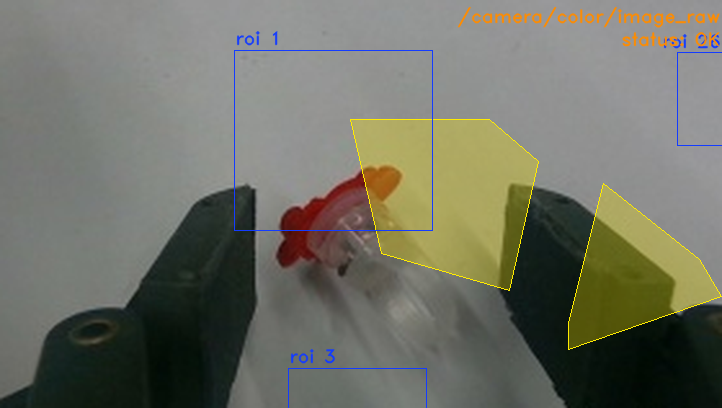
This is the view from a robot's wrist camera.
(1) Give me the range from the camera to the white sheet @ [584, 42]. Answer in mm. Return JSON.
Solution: {"result_mm": 142}
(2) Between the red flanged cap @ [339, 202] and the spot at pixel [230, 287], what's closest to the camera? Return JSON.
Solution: {"result": "spot at pixel [230, 287]"}
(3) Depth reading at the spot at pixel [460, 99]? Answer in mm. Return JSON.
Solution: {"result_mm": 135}
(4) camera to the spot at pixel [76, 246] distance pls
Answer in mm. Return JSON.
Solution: {"result_mm": 121}
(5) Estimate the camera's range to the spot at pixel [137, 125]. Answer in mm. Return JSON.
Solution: {"result_mm": 139}
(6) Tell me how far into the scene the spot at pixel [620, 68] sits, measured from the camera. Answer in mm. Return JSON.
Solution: {"result_mm": 137}
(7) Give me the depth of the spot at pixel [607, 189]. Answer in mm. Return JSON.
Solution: {"result_mm": 119}
